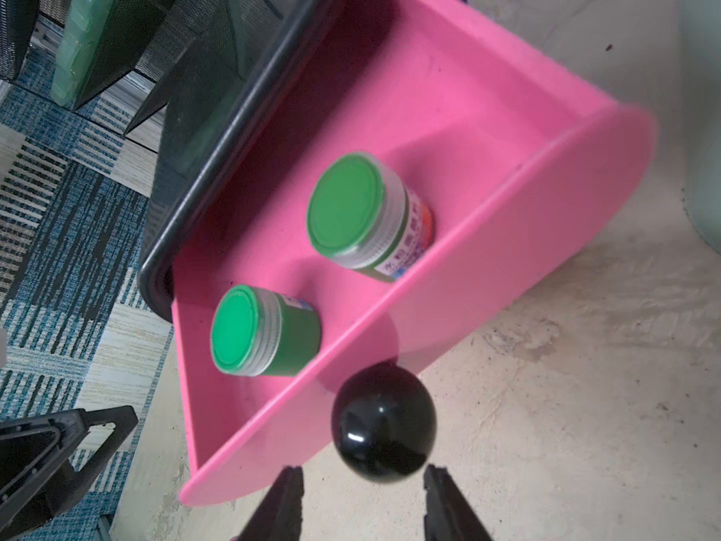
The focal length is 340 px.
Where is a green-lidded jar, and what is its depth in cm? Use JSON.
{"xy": [265, 328], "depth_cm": 12.7}
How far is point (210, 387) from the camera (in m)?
0.16
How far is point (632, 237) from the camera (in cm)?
19.0
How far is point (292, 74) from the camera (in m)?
0.12
